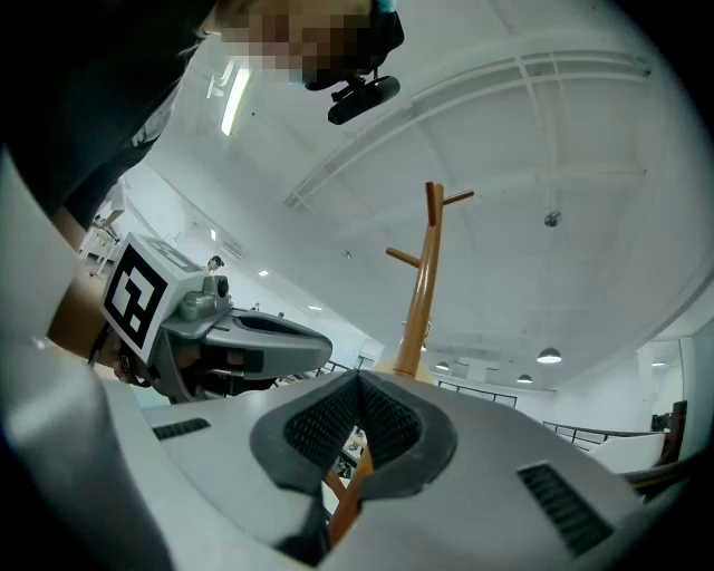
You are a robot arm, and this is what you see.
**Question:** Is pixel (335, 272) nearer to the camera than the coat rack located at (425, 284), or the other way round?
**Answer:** coat rack located at (425, 284)

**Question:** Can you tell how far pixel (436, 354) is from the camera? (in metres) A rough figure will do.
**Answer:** 6.24

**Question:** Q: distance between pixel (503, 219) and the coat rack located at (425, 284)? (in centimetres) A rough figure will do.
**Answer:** 269

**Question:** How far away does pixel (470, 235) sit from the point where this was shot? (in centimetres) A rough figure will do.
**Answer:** 236

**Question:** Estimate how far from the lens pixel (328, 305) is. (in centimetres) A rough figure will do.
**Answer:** 441

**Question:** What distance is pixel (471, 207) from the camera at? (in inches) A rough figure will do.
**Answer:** 78

